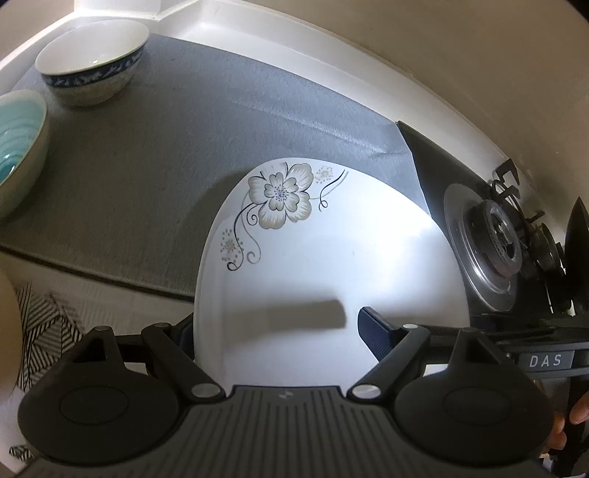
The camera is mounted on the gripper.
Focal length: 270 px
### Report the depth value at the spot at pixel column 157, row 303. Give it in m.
about 0.150 m

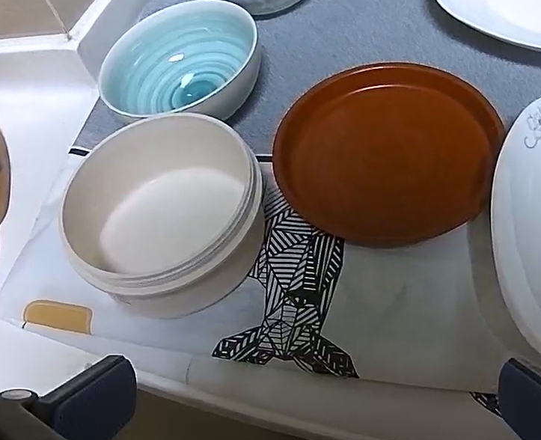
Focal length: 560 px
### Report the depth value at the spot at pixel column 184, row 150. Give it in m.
about 0.360 m

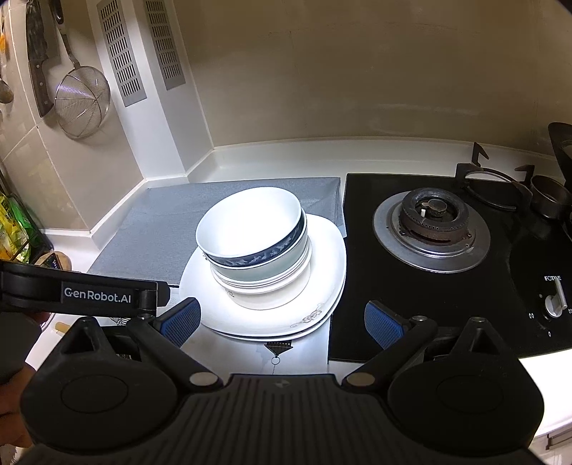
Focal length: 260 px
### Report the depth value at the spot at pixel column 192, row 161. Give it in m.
about 0.619 m

